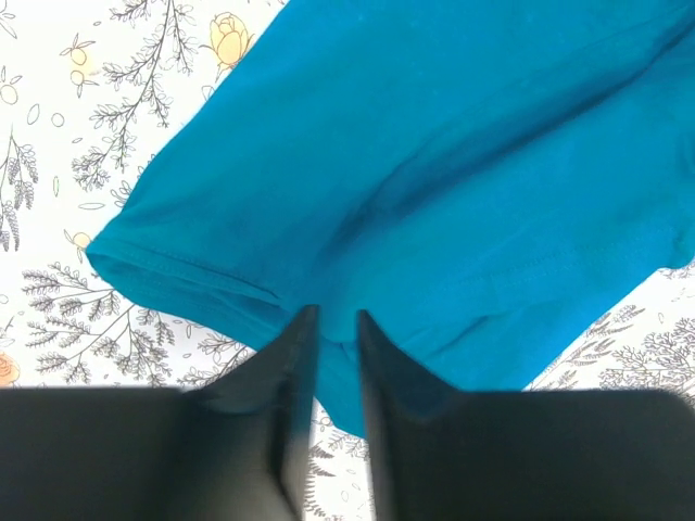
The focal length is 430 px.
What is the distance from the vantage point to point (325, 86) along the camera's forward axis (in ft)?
0.58

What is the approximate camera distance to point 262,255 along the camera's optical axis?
211 millimetres

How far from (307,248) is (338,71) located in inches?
3.21

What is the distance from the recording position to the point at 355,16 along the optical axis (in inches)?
6.52

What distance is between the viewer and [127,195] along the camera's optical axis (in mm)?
209

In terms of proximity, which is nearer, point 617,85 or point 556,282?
point 617,85

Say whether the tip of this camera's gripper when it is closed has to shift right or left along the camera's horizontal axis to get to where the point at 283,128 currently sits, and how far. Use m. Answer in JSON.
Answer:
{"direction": "left", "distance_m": 0.022}

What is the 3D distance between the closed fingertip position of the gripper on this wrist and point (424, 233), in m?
0.07

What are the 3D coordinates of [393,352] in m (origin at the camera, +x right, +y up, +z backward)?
(0.013, -0.021, -0.100)

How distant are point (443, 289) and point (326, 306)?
0.06 metres

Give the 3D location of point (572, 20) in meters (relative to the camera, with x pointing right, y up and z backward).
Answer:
(0.091, 0.096, -0.164)

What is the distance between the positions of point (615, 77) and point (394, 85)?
0.296 ft

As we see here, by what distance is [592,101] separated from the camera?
0.18m

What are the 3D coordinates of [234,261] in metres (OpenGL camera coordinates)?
(-0.051, 0.002, -0.209)

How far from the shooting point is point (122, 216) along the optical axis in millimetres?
200

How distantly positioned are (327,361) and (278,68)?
151 millimetres

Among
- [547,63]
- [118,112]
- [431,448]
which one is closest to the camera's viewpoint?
[431,448]

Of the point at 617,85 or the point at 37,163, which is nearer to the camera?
the point at 617,85

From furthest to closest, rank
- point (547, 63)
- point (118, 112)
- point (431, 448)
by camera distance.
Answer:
point (118, 112), point (547, 63), point (431, 448)

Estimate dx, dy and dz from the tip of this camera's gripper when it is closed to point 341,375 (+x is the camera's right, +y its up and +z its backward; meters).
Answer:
(0.003, -0.045, -0.094)

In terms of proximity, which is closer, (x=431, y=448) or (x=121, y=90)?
(x=431, y=448)

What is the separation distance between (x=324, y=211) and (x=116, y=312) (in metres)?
0.14

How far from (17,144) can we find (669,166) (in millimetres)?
297

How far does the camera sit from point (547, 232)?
19.2 cm

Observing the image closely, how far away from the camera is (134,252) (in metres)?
0.20

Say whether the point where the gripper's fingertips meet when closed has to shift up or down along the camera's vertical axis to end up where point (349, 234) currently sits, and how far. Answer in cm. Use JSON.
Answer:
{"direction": "up", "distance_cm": 3.2}

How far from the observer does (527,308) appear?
21.0 centimetres
